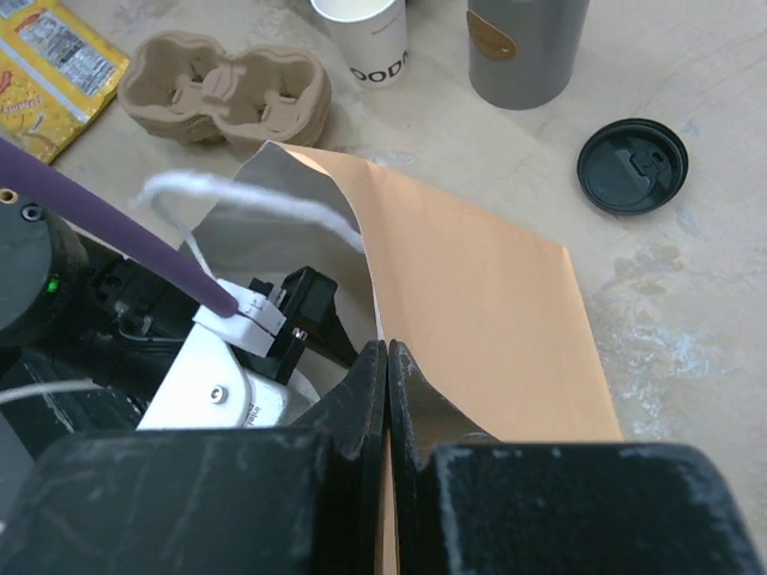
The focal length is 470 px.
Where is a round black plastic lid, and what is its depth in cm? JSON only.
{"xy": [632, 162], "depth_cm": 43.8}
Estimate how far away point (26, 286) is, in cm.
13.2
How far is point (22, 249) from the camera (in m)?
0.133
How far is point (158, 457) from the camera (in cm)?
3.3
